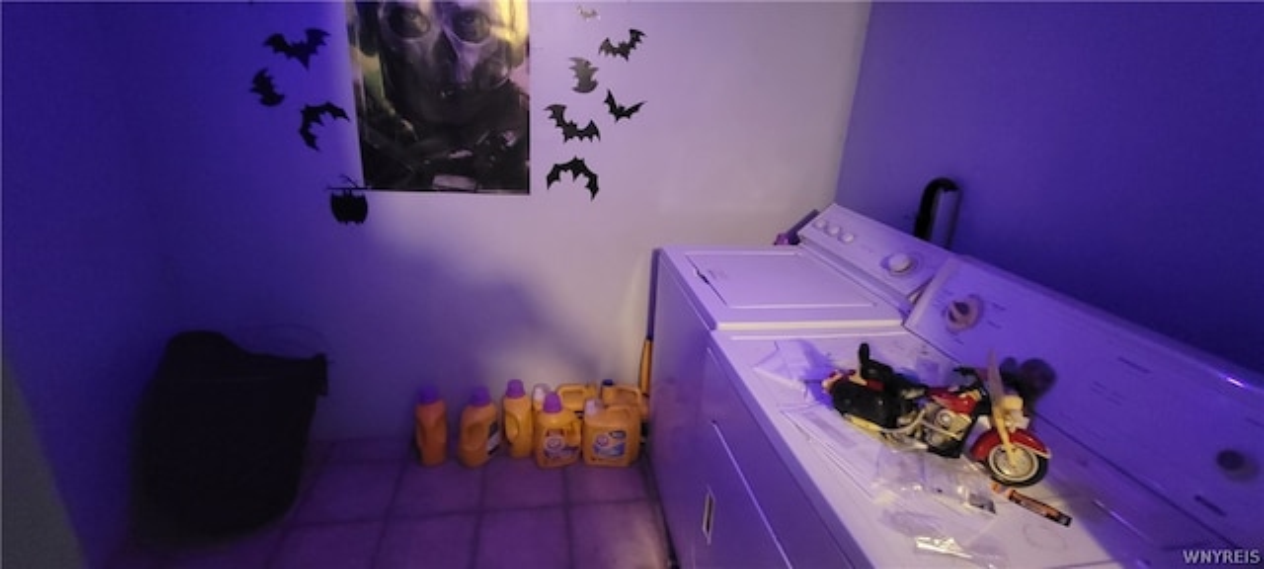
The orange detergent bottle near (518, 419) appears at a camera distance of 206.7 cm.
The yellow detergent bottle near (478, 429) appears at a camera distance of 205.4 cm.
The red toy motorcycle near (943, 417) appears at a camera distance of 101.9 cm.
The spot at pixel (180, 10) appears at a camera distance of 159.5 cm.
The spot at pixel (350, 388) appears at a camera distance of 205.7 cm.
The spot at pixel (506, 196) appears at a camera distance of 189.5 cm.
